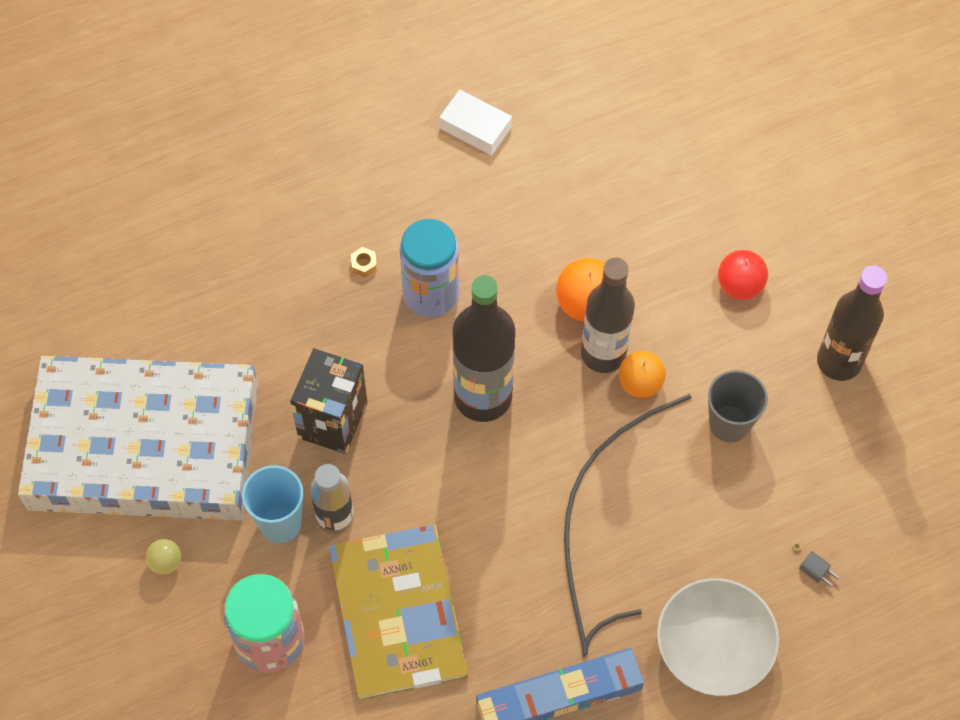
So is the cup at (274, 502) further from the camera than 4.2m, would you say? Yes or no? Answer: no
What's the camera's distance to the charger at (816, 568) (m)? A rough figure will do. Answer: 2.3m
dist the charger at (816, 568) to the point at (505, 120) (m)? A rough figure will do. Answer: 0.7m
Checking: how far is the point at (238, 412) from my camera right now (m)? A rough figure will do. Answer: 2.3m
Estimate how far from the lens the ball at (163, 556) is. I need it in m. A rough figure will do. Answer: 2.3m
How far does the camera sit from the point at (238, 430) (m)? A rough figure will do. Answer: 2.3m
